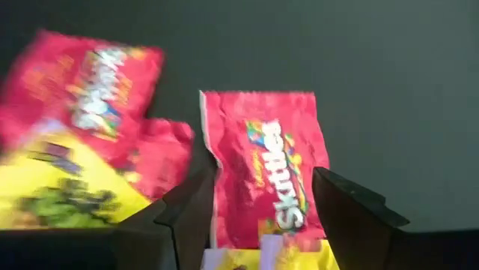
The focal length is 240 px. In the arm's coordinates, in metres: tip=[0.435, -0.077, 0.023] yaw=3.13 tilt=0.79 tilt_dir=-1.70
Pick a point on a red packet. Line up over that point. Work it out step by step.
Red packet: at (273, 169)
Spot straight below the gripper: (258, 185)
Offset right in the image ≈ 0.009 m
Offset up in the image ≈ 0.008 m
Image right, in the arm's axes = (cos(yaw), sin(yaw)) = (cos(3.13), sin(3.13)) = (-1.000, 0.012)
Image up, in the arm's axes = (-sin(yaw), cos(yaw)) = (-0.012, -1.000)
Move = offset right * image right + offset up * image up = 0.009 * (-1.000, 0.012) + 0.008 * (-0.012, -1.000) = (-0.009, -0.008) m
New position = tip + move = (0.435, -0.077) + (-0.009, -0.008) = (0.426, -0.085) m
Distance to move = sqrt((-0.009)^2 + (-0.008)^2) = 0.012 m
Lined up to begin with (within 0.02 m)? 0.012 < 0.02, so yes
